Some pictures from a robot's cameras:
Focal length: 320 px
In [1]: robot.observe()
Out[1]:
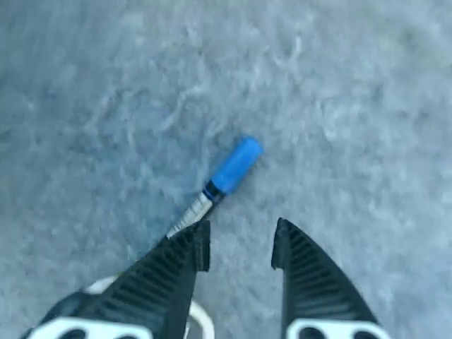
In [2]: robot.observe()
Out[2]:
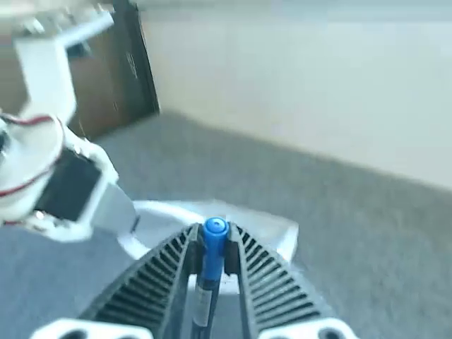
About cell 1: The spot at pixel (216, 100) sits 13.4 cm from the camera.
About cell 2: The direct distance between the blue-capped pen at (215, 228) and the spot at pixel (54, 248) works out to 37.3 cm.
